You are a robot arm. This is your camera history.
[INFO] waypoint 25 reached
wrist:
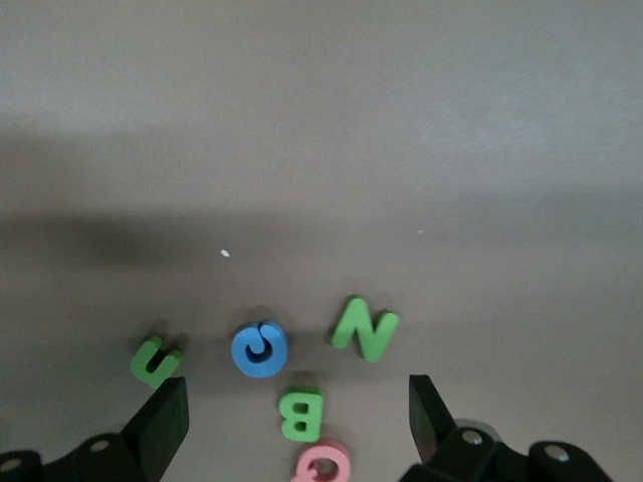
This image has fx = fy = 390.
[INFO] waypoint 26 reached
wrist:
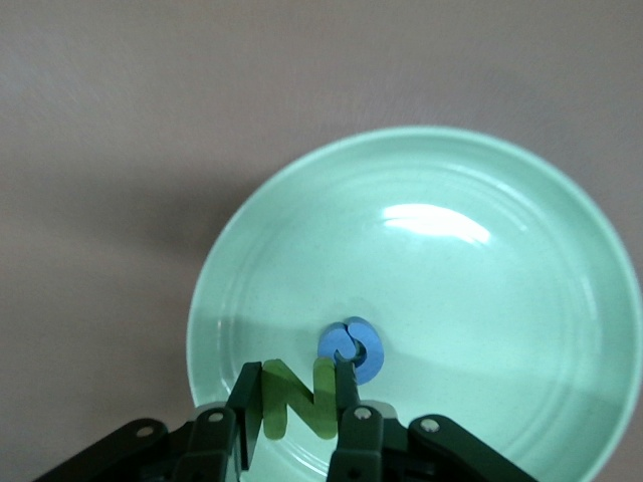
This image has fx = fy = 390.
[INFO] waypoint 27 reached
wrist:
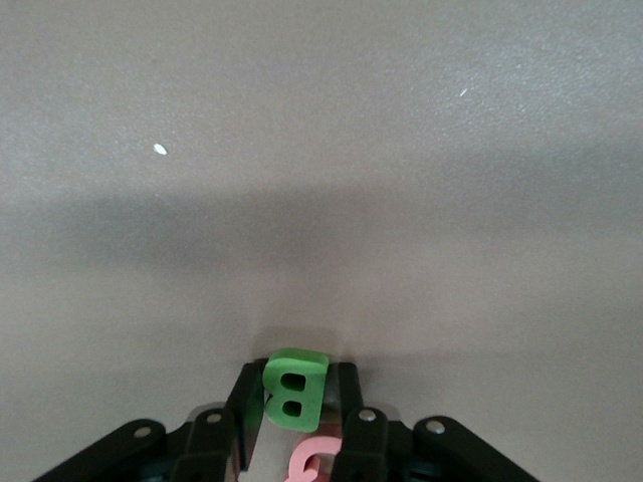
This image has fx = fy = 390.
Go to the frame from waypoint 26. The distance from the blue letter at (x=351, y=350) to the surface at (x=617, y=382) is 117 mm.
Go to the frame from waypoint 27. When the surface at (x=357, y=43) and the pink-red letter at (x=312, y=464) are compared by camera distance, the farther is the pink-red letter at (x=312, y=464).
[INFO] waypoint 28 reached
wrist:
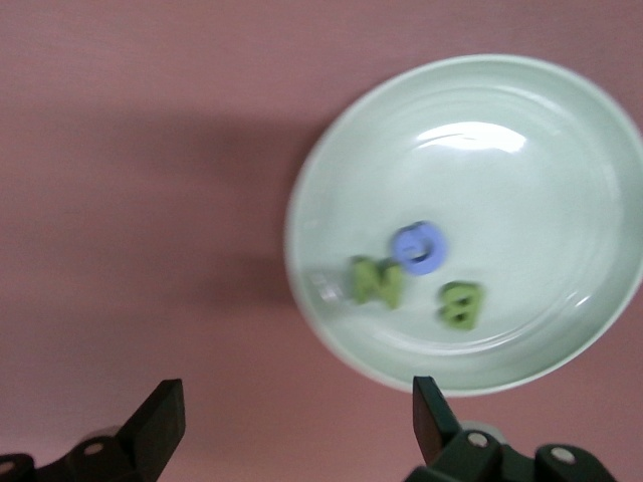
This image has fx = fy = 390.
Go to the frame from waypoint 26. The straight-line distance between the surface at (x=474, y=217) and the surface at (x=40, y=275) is 214 mm.
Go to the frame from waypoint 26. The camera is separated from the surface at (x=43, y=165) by 187 mm.
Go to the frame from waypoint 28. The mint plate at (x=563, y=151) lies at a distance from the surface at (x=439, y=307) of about 114 mm.
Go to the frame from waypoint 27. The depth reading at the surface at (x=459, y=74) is 130 mm.
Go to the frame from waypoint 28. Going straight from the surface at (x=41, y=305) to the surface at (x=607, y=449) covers 419 mm.
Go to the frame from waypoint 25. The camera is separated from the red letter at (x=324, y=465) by 237 mm.
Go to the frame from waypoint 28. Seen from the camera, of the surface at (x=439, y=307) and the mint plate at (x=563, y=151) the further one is the surface at (x=439, y=307).
